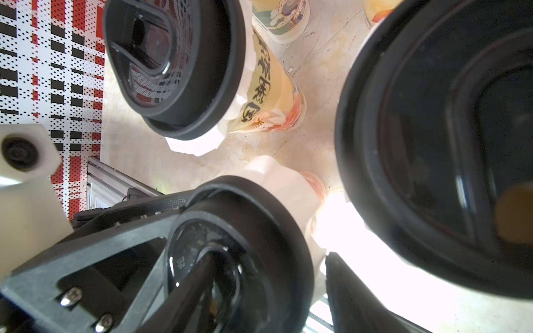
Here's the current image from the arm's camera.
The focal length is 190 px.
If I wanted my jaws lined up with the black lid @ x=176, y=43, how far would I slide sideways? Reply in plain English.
Just about 3.9 cm to the left.

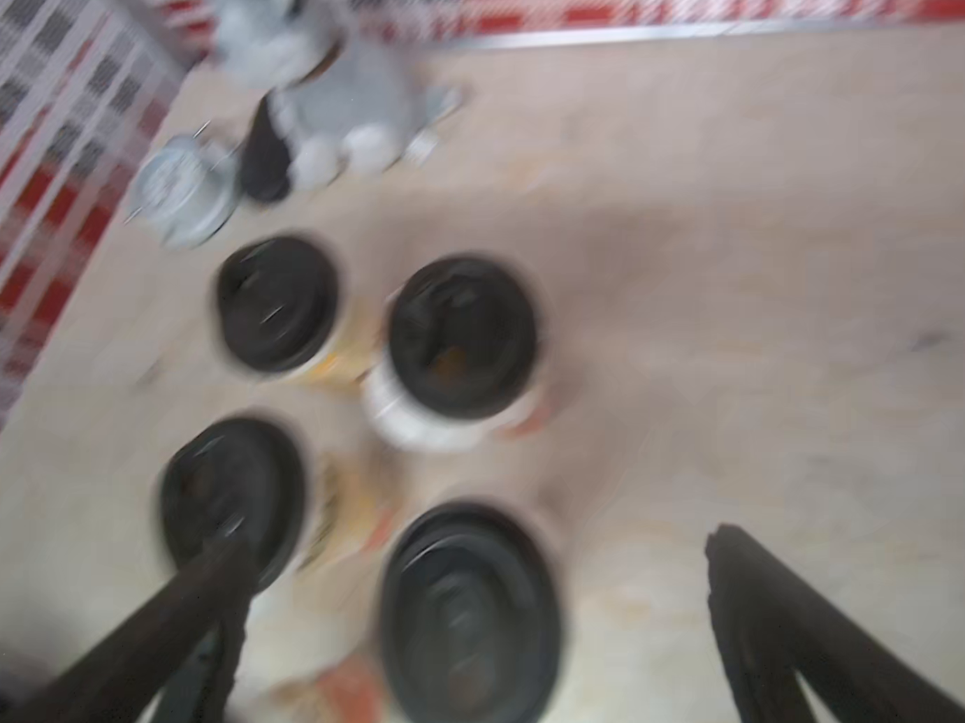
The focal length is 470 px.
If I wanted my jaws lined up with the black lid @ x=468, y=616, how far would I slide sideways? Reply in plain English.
Just about 0.4 cm to the left.

